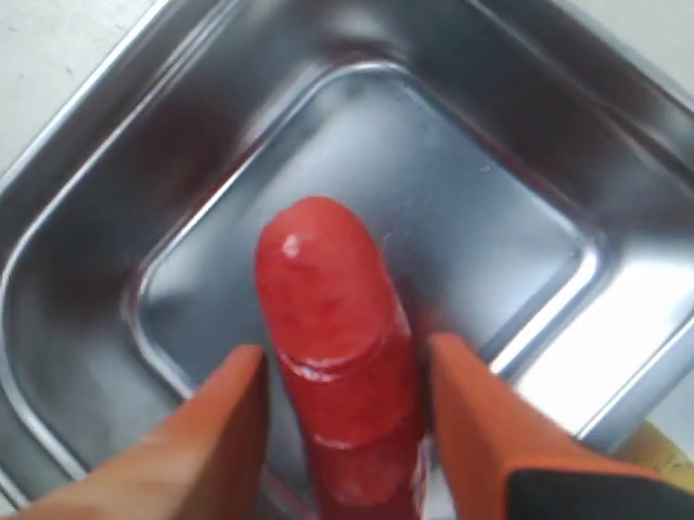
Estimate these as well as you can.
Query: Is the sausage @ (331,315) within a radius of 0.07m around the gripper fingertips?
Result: Yes
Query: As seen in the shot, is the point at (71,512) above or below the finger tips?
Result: Below
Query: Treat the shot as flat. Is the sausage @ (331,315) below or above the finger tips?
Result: Above
